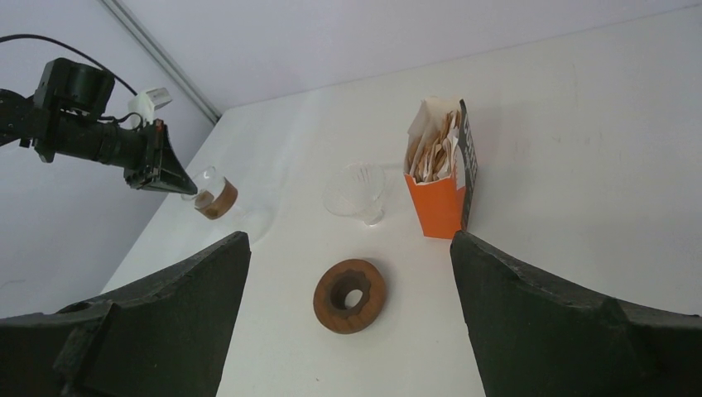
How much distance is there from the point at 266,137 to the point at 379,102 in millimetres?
287

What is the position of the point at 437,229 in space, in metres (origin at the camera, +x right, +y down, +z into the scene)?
(0.108, 0.040, 0.461)

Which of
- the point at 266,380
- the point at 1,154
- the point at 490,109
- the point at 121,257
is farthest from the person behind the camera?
the point at 121,257

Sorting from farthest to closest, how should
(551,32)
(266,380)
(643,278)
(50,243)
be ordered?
(50,243)
(551,32)
(266,380)
(643,278)

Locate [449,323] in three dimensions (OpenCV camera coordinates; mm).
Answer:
(110, 144, 408)

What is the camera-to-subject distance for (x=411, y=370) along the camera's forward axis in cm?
39.5

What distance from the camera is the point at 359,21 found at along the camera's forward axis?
0.718m

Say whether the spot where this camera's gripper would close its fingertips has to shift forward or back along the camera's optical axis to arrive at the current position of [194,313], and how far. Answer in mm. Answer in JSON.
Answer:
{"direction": "back", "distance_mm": 53}

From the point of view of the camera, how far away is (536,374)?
81 mm

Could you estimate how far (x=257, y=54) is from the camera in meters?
0.860

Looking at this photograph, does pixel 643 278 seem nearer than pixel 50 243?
Yes

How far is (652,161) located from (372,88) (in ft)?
1.698

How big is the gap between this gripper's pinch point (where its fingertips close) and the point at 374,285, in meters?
0.314

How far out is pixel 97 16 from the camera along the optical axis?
0.820 meters

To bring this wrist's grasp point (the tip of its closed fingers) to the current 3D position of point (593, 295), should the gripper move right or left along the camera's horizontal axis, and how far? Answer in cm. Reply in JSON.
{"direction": "right", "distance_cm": 5.8}

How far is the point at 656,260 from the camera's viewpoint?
358 millimetres

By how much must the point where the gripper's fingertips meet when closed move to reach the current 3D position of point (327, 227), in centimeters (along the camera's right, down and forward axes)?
(-4.2, 2.9, 43.4)

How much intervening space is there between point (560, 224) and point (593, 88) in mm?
245

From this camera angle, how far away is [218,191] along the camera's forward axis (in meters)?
0.589

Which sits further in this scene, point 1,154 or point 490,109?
point 1,154

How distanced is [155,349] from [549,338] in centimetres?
8.5

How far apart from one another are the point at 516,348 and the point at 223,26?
0.920 m

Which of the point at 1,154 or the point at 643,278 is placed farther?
the point at 1,154

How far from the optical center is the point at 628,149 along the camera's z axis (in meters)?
0.444

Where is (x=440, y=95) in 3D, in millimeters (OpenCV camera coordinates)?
(163, -194, 668)

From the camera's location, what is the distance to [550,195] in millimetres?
450

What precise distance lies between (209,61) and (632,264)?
37.97 inches
